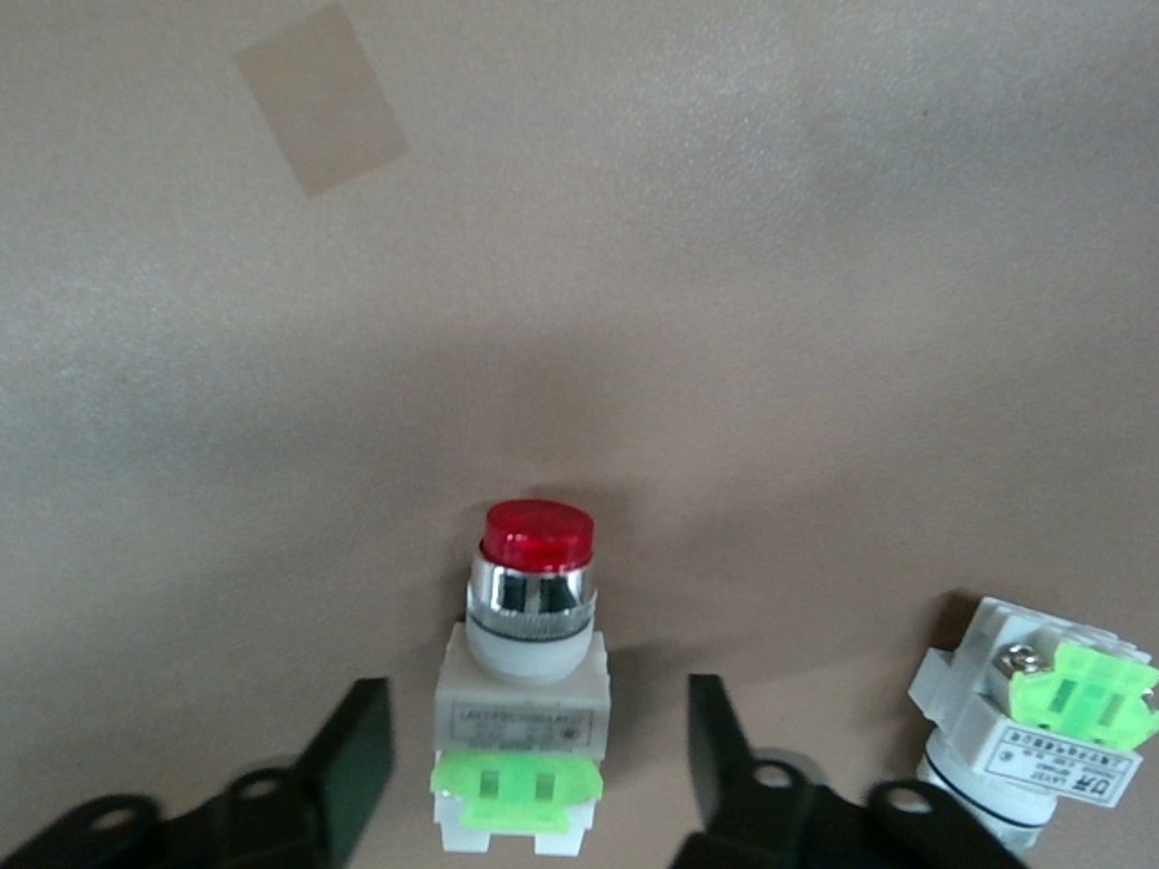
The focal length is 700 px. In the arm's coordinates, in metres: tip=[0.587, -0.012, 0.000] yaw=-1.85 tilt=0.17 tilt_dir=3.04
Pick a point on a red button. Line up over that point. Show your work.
Red button: pixel (524, 697)
Spot straight below the gripper: (541, 707)
Gap right in the image ≈ -0.002 m
Gap up in the image ≈ 0.015 m
Image right, in the arm's axes = (cos(yaw), sin(yaw)) = (cos(-1.85), sin(-1.85)) = (-0.276, -0.961)
Image up, in the arm's axes = (-sin(yaw), cos(yaw)) = (0.961, -0.276)
Move = gap right × image right + gap up × image up = -0.002 × (-0.276, -0.961) + 0.015 × (0.961, -0.276) = (0.015, -0.002) m
Goal = tip + move = (0.587, -0.012) + (0.015, -0.002) = (0.602, -0.014) m
Distance to move = √(0.015² + (-0.002)²) = 0.015 m
Lined up before the move (within 0.02 m)? 0.015 < 0.02, so yes
